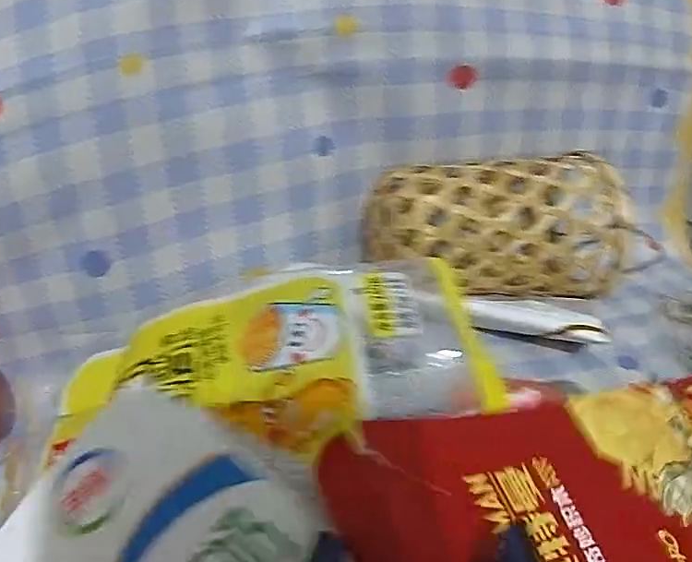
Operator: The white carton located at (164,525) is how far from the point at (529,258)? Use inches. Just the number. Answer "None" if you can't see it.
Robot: 9.3
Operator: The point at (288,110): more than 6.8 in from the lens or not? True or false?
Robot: True
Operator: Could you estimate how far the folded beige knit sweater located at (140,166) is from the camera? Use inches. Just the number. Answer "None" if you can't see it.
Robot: None
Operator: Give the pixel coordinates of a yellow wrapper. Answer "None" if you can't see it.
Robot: (256,350)
